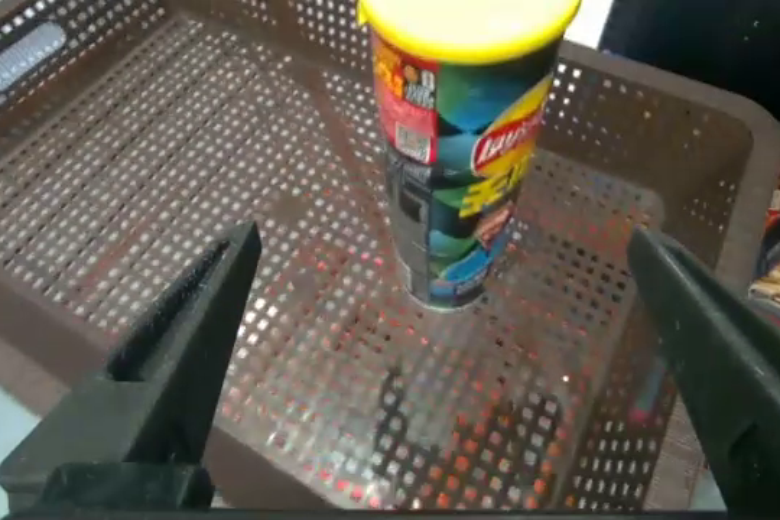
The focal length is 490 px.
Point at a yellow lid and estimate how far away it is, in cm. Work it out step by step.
Pixel: (454, 31)
Edge pixels: (377, 32), (562, 32)
Size in the image = 562 − 377 = 185 px
True size ≈ 5.9 cm
Depth = focal length × true size ÷ size in the image = 490 × 5.9 ÷ 185 = 15.6 cm
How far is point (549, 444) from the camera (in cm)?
28.4
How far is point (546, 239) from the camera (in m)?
0.35
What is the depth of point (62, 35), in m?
0.39
